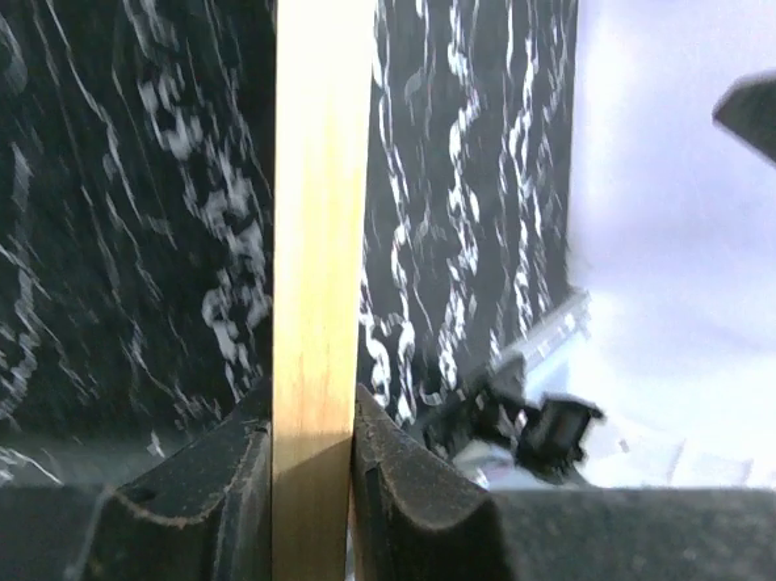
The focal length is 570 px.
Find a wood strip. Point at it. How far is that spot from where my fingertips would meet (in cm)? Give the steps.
Where the fingertips would meet: at (313, 387), depth ≈ 14.9 cm
Wood strip: at (326, 38), depth ≈ 10.4 cm
Ahead = object depth - fingertip depth = 10.4 - 14.9 = -4.5 cm
Right of the fingertips ≈ 0.3 cm
Down from the fingertips ≈ -7.0 cm
Distance = √(ahead² + right² + down²) = √((-4.5)² + 0.3² + (-7.0)²) = 8.3 cm
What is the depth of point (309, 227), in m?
0.11
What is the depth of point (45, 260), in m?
0.30
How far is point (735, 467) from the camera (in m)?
0.45
